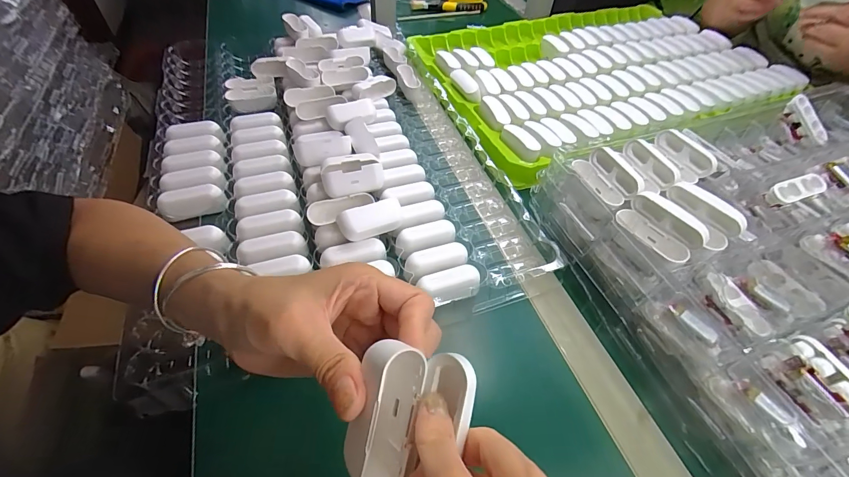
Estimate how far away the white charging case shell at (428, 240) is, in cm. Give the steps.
Edge pixels: (395, 247), (454, 226)
True size: about 6.5 cm
Apparent size = sqrt((454 - 395)^2 + (247 - 226)^2) = 63 px
Focal length: about 370 px
Distance = focal length * true size / apparent size = 370 * 6.5 / 63 = 38.2 cm
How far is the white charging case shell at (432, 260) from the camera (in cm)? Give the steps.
Edge pixels: (404, 273), (467, 250)
True size: about 6.6 cm
Apparent size = sqrt((467 - 404)^2 + (273 - 250)^2) = 67 px
Distance = focal length * true size / apparent size = 370 * 6.6 / 67 = 36.4 cm
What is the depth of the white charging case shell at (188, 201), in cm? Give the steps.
Edge pixels: (157, 210), (226, 196)
True size: about 7.8 cm
Apparent size = sqrt((226 - 157)^2 + (210 - 196)^2) = 70 px
Distance = focal length * true size / apparent size = 370 * 7.8 / 70 = 41.2 cm
